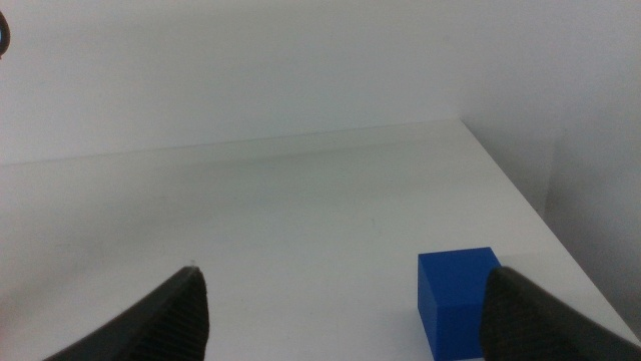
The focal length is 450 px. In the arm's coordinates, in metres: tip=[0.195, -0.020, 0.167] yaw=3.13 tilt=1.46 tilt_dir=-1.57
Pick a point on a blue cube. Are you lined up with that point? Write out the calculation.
Blue cube: at (458, 299)
Where the gripper would land if it went straight down: below the picture
Offset right in the picture ≈ 0.066 m
Offset up in the picture ≈ 0.118 m
Picture right, in the arm's axes = (cos(yaw), sin(yaw)) = (cos(3.13), sin(3.13)) = (-1.000, 0.012)
Picture up, in the arm's axes = (-sin(yaw), cos(yaw)) = (-0.012, -1.000)
Move = offset right * picture right + offset up * picture up = 0.066 * (-1.000, 0.012) + 0.118 * (-0.012, -1.000) = (-0.067, -0.117) m
Goal = tip + move = (0.195, -0.020) + (-0.067, -0.117) = (0.128, -0.137) m
Distance to move = sqrt((-0.067)^2 + (-0.117)^2) = 0.135 m
Lined up (within 0.02 m)? 0.135 >= 0.02, so no
